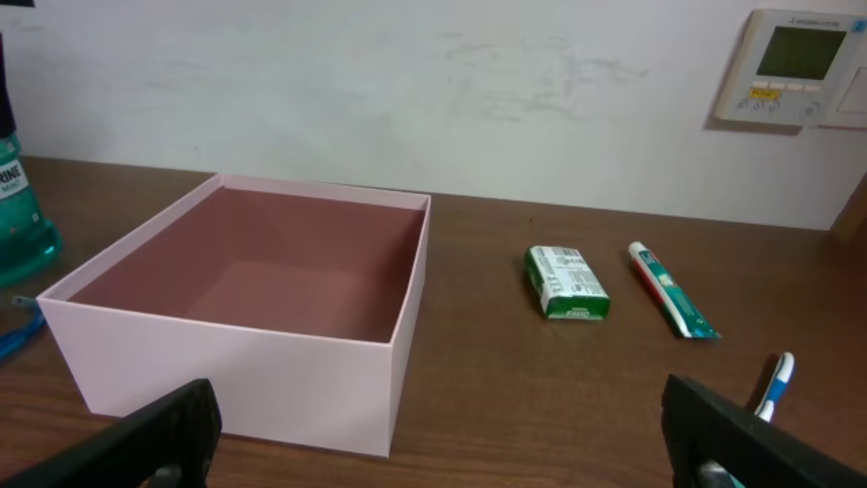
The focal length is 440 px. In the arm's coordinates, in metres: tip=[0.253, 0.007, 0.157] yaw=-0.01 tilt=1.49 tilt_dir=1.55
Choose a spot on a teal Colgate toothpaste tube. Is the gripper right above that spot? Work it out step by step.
Teal Colgate toothpaste tube: at (691, 324)
Where the gripper would land: below the image
Error right in the image: about 0.245 m
Error up in the image: about 0.239 m
Image right, in the arm's axes = (cos(yaw), sin(yaw)) = (cos(-0.01), sin(-0.01)) = (1.000, -0.010)
Image up, in the arm's axes = (-sin(yaw), cos(yaw)) = (0.010, 1.000)
Move = error right * image right + error up * image up = 0.245 * (1.000, -0.010) + 0.239 * (0.010, 1.000) = (0.247, 0.237) m
New position = tip + move = (0.253, 0.007) + (0.247, 0.237) = (0.500, 0.244) m
Length of the move = sqrt(0.247^2 + 0.237^2) = 0.342 m
Lined up (within 0.02 m)? 0.342 >= 0.02, so no
